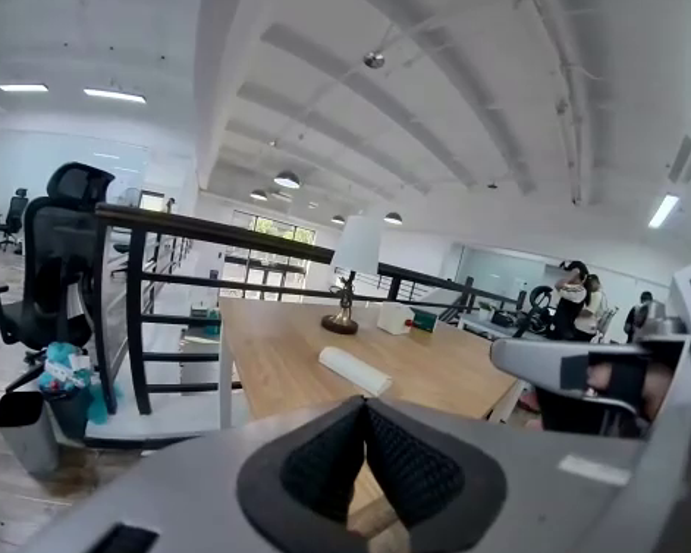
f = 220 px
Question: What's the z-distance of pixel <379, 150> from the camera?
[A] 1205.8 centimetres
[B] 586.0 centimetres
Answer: B

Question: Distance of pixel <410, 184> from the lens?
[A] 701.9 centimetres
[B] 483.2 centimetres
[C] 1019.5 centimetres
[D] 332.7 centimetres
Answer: A

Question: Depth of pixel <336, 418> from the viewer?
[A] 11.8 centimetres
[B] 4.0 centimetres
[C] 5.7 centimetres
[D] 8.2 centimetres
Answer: D

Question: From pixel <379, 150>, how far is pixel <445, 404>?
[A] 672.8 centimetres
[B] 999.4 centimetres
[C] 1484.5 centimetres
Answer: A

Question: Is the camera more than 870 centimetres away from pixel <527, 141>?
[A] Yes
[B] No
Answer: B

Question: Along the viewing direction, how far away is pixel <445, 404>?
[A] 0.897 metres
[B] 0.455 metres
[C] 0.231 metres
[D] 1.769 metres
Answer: B

